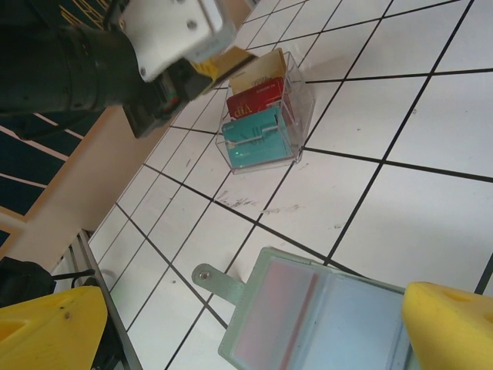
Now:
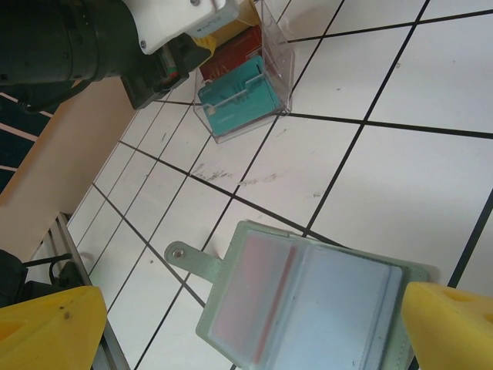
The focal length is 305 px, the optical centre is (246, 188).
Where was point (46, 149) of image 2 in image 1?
[74, 168]
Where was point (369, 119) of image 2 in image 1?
[387, 158]
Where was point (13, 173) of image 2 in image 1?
[43, 189]
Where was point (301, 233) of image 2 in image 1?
[322, 262]
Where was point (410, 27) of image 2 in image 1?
[425, 77]
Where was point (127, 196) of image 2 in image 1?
[150, 217]
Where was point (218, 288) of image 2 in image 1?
[241, 310]
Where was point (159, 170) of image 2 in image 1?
[183, 194]
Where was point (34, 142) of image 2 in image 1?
[64, 162]
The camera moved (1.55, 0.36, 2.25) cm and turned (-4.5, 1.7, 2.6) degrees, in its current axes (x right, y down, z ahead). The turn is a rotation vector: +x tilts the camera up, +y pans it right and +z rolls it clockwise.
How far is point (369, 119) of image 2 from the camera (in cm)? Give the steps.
Same point in image 1: (387, 158)
Lens distortion: small
Without the rotation = (387, 158) rotated by (4.5, -1.7, -2.6) degrees = (376, 128)
Parallax in y = 128 − 119 = 9 px, too small to triangulate
Depth by eye ≈ 24.3 cm
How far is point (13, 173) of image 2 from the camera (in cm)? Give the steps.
Same point in image 1: (43, 189)
Lens distortion: small
Without the rotation = (43, 189) rotated by (4.5, -1.7, -2.6) degrees = (29, 174)
Parallax in x = 29 − 13 = 16 px
Pixels from centre = 29 − 246 = -217 px
Depth = (focal length × move right − pixels from centre × move ahead) / parallax = (305 × 1.55 − (-217) × 2.25) / 16 = (472.75 − (-488.25)) / 16 = 961 / 16 = 60.1 cm
